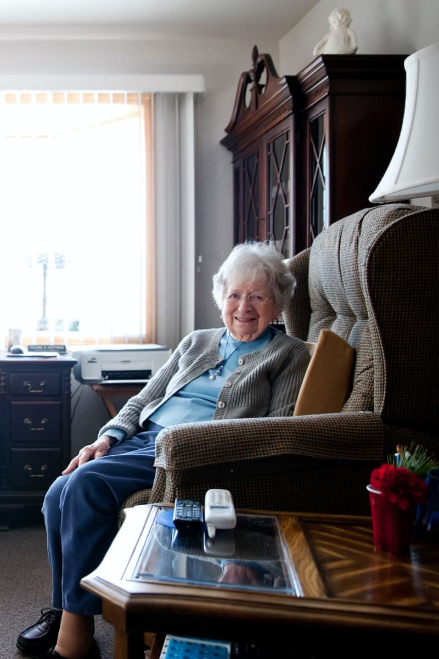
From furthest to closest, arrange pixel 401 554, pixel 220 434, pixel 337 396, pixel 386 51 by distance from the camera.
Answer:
pixel 386 51 > pixel 337 396 > pixel 220 434 > pixel 401 554

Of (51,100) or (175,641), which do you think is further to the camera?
(51,100)

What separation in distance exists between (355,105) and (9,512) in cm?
228

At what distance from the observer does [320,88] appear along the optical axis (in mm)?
2475

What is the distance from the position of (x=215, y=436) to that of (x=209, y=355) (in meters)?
0.72

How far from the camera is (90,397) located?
368 centimetres

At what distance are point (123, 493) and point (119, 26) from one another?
2968 millimetres

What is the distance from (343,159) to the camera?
7.90 ft

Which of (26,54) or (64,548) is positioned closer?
(64,548)

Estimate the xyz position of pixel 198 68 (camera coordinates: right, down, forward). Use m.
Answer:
(-0.12, -1.52, 3.79)

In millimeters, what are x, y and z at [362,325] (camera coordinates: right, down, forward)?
(391, -10, 1775)

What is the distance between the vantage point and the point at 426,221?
4.82ft

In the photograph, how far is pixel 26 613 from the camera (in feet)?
6.65

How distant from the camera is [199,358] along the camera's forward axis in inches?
79.5

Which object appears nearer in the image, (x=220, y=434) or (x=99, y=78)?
(x=220, y=434)

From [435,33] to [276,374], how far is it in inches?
55.9

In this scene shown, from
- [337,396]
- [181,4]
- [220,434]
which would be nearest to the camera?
[220,434]

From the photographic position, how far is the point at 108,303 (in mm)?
3633

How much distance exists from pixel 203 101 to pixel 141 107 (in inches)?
15.0

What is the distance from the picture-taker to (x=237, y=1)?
3359 millimetres

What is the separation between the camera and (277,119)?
2.88 meters

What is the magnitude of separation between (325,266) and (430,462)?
2.86 feet

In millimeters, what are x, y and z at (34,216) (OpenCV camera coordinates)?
(-1022, -624, 3594)
